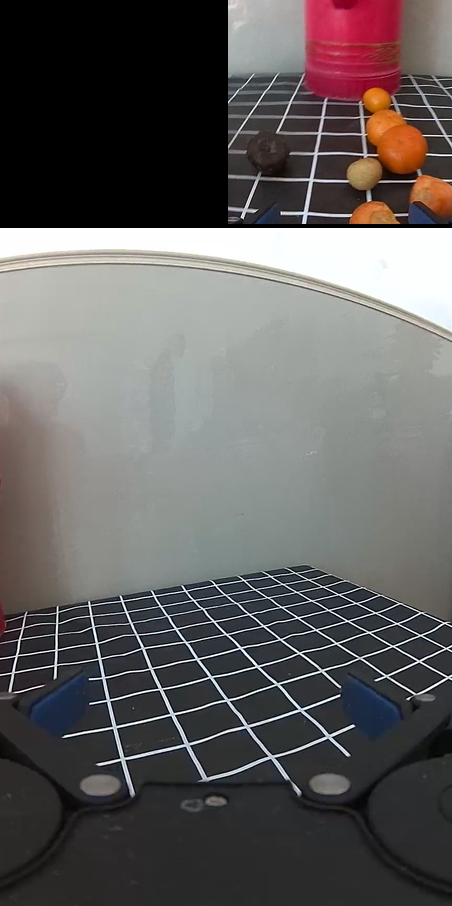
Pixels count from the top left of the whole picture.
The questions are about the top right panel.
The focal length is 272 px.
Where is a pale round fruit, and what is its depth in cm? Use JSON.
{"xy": [364, 172], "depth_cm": 19.9}
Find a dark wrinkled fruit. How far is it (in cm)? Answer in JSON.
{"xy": [267, 151], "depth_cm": 21.8}
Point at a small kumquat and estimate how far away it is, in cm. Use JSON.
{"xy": [376, 98], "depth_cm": 31.2}
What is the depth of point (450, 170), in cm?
23.0
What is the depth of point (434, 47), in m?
0.46
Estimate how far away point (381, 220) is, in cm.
15.2
